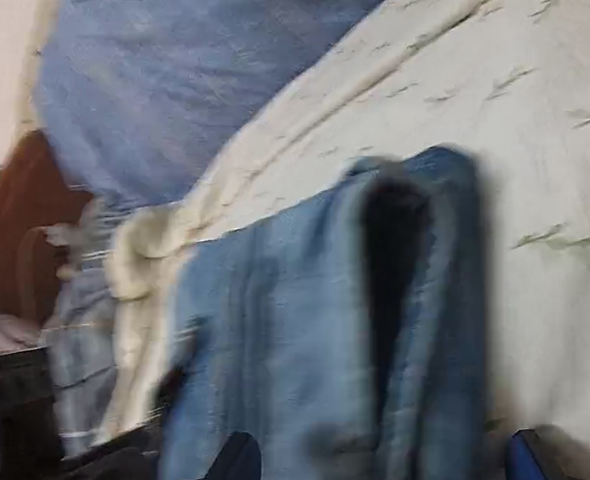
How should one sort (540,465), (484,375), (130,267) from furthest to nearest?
(130,267) → (484,375) → (540,465)

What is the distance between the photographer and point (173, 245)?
0.612 m

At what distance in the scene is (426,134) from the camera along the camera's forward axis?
200 mm

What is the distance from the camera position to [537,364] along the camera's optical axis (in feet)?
0.323

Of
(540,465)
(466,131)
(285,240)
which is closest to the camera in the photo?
(540,465)

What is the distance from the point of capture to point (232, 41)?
482mm

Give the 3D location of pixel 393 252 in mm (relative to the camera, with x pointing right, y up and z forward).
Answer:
(28, -3, 124)

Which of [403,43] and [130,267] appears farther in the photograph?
[130,267]

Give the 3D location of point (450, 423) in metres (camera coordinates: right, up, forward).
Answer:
(0.040, -0.047, 0.102)

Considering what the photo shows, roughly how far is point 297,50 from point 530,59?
0.345 m

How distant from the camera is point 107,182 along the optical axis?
0.756m

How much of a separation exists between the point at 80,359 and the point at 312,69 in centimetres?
53.8

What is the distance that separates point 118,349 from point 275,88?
1.378ft

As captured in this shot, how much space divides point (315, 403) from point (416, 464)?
38 millimetres

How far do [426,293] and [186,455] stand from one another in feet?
0.384

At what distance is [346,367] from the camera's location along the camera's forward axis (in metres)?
0.118

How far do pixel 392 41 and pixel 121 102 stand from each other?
19.06 inches

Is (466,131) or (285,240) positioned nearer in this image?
(285,240)

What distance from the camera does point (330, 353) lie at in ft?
0.405

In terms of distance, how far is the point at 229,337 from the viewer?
0.516 feet

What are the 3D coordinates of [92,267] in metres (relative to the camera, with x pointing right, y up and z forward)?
(-0.373, -0.036, 0.749)

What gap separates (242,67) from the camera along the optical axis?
19.59 inches

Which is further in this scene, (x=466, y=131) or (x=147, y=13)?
(x=147, y=13)
